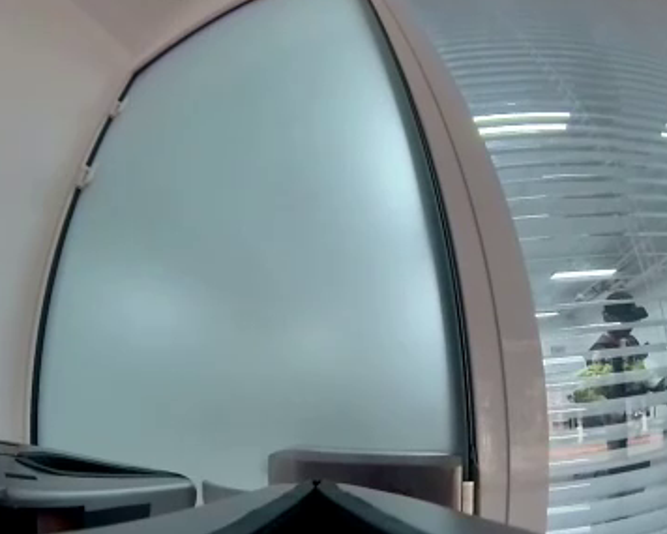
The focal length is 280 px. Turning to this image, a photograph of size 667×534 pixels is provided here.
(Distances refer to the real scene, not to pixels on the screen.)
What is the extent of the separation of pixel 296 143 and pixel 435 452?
430 mm

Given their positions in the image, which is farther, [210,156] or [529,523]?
[210,156]

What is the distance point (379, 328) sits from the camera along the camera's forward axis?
0.269 meters

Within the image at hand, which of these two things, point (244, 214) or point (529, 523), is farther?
point (244, 214)

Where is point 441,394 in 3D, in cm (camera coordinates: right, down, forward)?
(9.7, 10.9, 22.4)

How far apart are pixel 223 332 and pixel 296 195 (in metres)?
0.198

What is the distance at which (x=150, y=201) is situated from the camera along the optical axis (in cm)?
51.1

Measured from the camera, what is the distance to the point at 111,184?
62.8cm

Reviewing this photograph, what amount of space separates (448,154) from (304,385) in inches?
11.18

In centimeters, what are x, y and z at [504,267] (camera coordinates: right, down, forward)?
(14.5, -0.5, 22.5)

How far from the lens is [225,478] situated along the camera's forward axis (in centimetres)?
24.7

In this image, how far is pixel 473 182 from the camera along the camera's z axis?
269 millimetres

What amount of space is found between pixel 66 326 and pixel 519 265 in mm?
805

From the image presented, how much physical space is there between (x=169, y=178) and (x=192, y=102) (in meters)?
0.261

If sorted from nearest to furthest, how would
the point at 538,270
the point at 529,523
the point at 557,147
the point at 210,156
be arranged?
1. the point at 529,523
2. the point at 538,270
3. the point at 557,147
4. the point at 210,156

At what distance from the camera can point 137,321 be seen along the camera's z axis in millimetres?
393

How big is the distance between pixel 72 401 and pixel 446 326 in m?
0.670

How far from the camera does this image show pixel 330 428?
9.47 inches

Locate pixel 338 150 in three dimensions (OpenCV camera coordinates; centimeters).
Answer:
(0.7, -15.7, 38.7)

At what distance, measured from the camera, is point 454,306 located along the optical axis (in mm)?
254

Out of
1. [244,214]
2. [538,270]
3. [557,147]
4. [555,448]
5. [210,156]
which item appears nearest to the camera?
[555,448]

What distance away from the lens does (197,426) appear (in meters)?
0.286

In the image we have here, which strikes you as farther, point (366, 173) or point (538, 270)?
point (366, 173)
